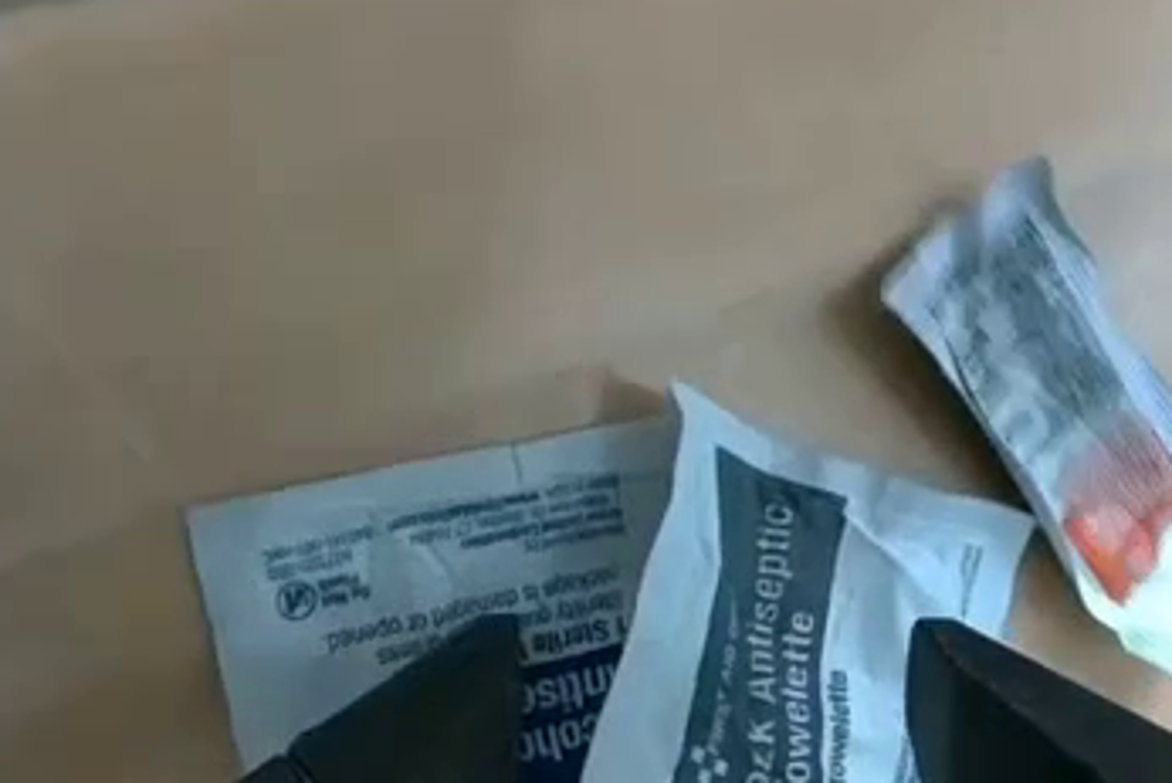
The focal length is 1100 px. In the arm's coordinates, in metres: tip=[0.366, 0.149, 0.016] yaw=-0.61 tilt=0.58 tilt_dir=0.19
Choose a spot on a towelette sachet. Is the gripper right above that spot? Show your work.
Towelette sachet: at (753, 683)
Going straight down, the gripper lands at: (702, 676)
Gap right in the picture ≈ 0.006 m
Gap up in the picture ≈ -0.001 m
Picture right, in the arm's axes = (cos(yaw), sin(yaw)) = (cos(-0.61), sin(-0.61)) = (0.820, -0.573)
Picture up, in the arm's axes = (-sin(yaw), cos(yaw)) = (0.573, 0.820)
Move = gap right × picture right + gap up × picture up = 0.006 × (0.820, -0.573) + (-0.001) × (0.573, 0.820) = (0.004, -0.004) m
Goal = tip + move = (0.366, 0.149) + (0.004, -0.004) = (0.370, 0.145) m
Distance to move = √(0.004² + (-0.004)²) = 0.006 m
Lined up (within 0.02 m)? 0.006 < 0.02, so yes
